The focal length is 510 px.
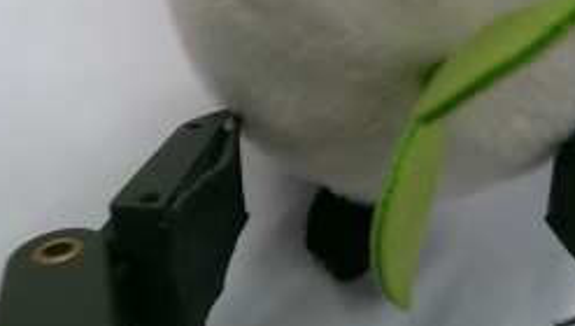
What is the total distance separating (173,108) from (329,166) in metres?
0.07

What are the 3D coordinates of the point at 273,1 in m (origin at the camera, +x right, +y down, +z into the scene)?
(-0.002, -0.025, 0.077)

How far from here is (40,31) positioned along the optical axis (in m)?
0.16

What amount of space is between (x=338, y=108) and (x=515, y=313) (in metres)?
0.08

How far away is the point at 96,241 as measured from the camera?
0.07 metres

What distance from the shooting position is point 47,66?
0.509ft

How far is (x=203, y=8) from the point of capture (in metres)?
0.09

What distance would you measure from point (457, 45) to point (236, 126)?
0.04 metres

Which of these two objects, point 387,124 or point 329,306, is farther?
point 329,306

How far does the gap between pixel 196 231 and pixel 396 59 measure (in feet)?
0.13

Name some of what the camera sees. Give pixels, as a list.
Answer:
- green felt leaf (443,117)

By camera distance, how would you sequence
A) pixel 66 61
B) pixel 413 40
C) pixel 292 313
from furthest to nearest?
pixel 66 61
pixel 292 313
pixel 413 40

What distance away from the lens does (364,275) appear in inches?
5.05

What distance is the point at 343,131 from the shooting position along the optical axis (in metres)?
0.09

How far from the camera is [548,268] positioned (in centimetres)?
13.5

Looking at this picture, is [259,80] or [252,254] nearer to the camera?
[259,80]

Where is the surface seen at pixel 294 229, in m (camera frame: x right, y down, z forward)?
(0.002, 0.017, 0.134)

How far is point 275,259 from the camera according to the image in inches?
5.04
